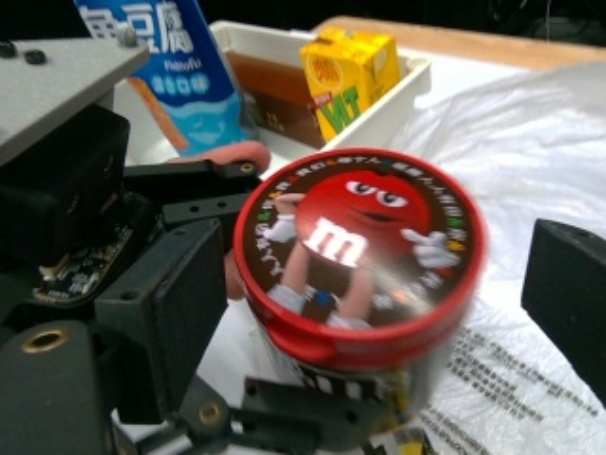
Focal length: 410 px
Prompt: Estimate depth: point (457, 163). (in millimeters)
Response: 286 mm

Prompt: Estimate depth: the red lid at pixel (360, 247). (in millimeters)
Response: 112 mm

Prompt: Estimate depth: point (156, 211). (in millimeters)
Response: 159 mm

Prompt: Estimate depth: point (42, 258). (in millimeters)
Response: 124 mm

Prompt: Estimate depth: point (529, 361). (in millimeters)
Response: 220 mm

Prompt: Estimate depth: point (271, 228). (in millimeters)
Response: 120 mm

